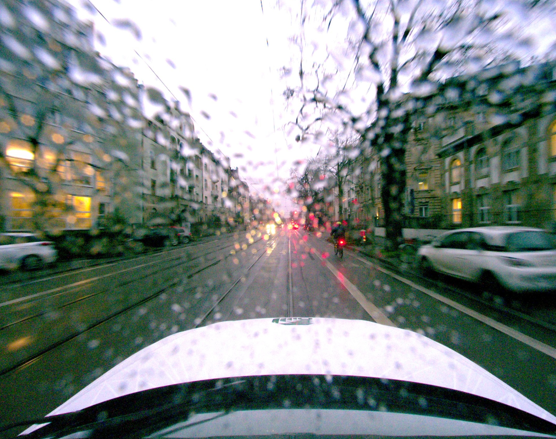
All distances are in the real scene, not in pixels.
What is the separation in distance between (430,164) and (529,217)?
60.6ft

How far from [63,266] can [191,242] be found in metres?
13.4

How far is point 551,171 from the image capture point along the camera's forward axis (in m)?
13.5

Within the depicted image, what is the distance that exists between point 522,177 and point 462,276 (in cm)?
1514

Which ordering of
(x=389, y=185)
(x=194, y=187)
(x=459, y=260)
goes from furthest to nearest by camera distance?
1. (x=194, y=187)
2. (x=389, y=185)
3. (x=459, y=260)

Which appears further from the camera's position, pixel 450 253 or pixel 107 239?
pixel 107 239

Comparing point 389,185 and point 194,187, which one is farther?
point 194,187

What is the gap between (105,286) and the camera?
654cm

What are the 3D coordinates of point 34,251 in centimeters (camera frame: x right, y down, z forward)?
(-922, 119, 983)

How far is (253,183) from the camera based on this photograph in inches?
1908

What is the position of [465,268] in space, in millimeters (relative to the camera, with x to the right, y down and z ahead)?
(4400, 1129, 5606)

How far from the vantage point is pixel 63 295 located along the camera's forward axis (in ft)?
19.5

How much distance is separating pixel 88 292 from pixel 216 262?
4882 mm

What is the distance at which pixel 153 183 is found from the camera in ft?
108

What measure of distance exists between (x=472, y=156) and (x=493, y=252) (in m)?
19.3

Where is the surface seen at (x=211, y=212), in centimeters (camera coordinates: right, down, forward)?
(-1423, -144, 5397)

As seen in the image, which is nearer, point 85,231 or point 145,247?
point 145,247

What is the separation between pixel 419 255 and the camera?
24.7ft

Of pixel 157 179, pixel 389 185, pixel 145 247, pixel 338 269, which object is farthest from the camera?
pixel 157 179

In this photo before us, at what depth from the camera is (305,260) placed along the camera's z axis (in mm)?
10483

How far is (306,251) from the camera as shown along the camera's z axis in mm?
13665

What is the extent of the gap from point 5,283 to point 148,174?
25.9 m

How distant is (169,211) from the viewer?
35199 mm
